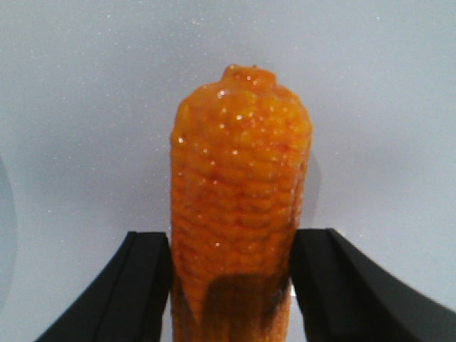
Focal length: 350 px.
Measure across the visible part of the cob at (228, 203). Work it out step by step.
Real span ≈ 3.9 cm
Endpoints: (171, 203), (301, 203)
Apparent span = 301 - 171 = 130 px
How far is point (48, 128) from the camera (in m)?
0.146
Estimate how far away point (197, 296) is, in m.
0.104
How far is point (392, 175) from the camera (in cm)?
14.0
